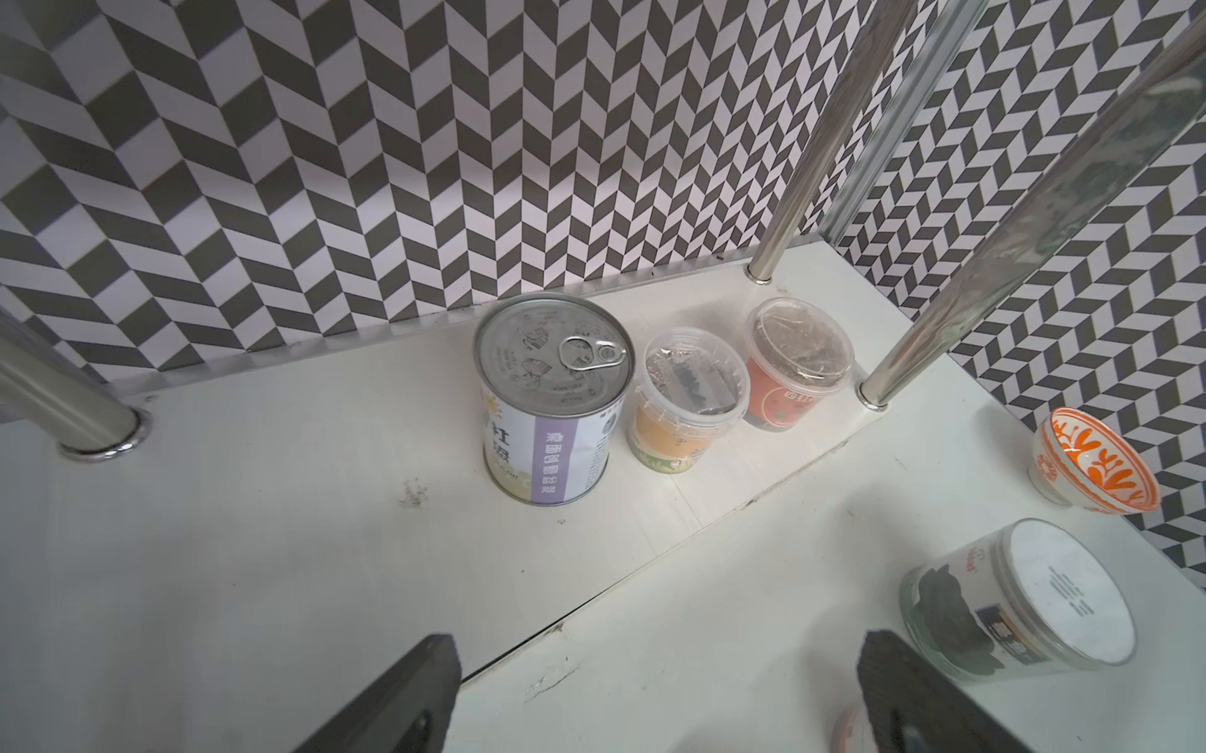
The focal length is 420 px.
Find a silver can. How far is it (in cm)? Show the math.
Position in the image: (550, 346)
Edge pixels: (546, 293), (569, 500)
Span in pixels = √((569 − 546)² + (500 − 293)²) = 208 px
Physical span ≈ 10.6 cm
Distance from the camera = focal length × physical span ÷ span in pixels = 420 × 10.6 ÷ 208 = 21.4 cm
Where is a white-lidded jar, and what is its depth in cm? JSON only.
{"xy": [1015, 607], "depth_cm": 26.0}
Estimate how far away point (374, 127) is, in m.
0.266
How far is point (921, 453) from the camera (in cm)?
44.6
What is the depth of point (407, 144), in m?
0.282
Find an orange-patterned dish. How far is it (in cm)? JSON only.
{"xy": [1086, 443], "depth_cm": 46.3}
